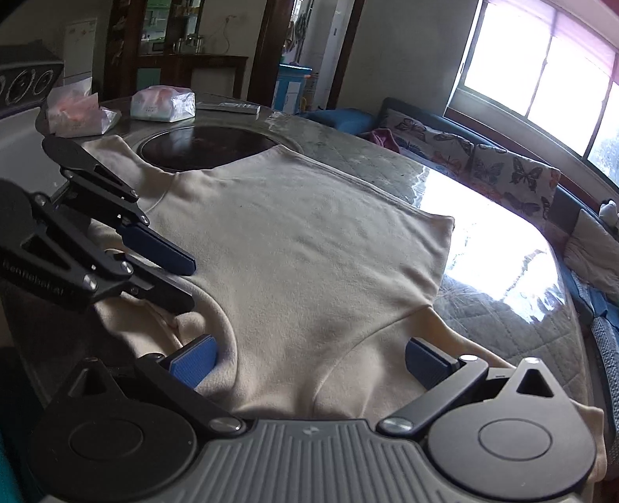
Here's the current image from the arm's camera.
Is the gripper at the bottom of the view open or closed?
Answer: The gripper at the bottom is open, with a wide gap between its blue-padded fingers.
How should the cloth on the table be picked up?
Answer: Pinch it gently by an edge or a raised fold and lift slowly so it doesn't bunch up or drag other things along.
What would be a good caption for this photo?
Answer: A gripper reaches over a garment laid out on a shiny table in a living room.
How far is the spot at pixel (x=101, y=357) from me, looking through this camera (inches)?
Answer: About 5.1 inches.
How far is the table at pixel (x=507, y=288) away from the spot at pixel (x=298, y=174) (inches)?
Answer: 11.5 inches
